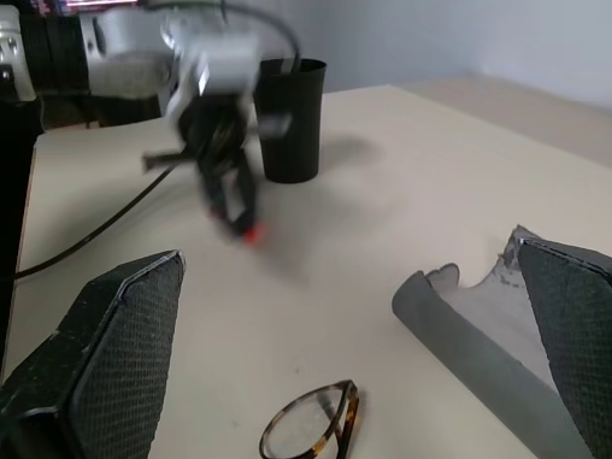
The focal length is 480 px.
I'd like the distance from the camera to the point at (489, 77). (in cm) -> roughly 88.8 centimetres
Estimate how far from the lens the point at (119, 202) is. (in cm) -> roughly 47.3 centimetres
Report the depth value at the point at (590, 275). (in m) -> roughly 0.075 metres
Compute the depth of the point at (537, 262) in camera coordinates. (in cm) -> roughly 9.1 centimetres
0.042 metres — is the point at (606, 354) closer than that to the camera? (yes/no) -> no
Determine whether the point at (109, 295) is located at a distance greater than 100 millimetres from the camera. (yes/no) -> no
